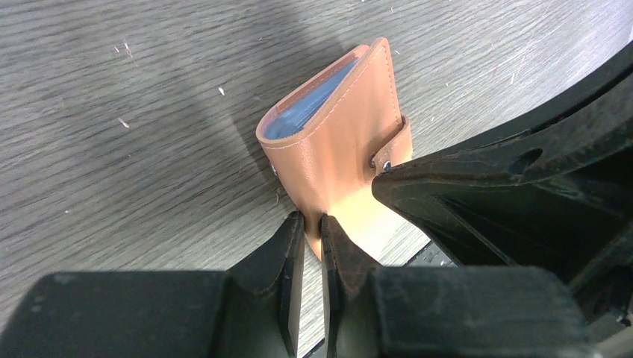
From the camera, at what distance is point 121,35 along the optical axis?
96mm

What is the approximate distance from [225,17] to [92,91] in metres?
0.050

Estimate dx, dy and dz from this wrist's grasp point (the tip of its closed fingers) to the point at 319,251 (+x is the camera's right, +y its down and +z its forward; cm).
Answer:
(0.5, 1.8, 1.2)

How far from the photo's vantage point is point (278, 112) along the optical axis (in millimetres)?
133

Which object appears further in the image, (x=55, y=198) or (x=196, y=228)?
(x=196, y=228)

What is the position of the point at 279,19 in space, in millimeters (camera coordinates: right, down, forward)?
(-14, -62, 125)

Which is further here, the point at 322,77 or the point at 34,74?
the point at 322,77

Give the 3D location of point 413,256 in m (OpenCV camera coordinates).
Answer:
(0.079, 0.062, 0.260)

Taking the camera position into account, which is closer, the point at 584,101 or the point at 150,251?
the point at 584,101

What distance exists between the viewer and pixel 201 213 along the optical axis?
131 millimetres

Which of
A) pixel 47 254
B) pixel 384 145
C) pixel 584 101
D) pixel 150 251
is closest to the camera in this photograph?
pixel 584 101

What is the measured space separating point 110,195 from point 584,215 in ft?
0.463

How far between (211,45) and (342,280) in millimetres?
91

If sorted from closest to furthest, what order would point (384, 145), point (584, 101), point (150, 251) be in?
point (584, 101)
point (150, 251)
point (384, 145)

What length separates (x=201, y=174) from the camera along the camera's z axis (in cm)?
12.5

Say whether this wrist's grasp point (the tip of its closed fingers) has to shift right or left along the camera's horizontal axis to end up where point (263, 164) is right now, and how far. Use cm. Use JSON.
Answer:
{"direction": "left", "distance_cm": 2.0}

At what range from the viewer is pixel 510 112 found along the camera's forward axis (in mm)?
286

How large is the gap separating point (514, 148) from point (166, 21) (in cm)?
11.2

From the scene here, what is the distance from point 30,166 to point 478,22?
0.244m

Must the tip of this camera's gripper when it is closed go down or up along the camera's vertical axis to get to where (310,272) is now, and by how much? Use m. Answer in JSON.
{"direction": "down", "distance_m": 0.035}

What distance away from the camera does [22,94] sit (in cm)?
8.6

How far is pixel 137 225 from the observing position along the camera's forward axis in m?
0.116

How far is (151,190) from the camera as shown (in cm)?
11.5

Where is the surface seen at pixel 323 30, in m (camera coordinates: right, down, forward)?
(0.003, -0.065, 0.139)

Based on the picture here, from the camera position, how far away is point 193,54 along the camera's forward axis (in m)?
0.110

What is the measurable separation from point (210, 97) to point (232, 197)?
0.139ft

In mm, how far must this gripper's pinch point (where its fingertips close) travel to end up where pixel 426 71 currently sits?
116
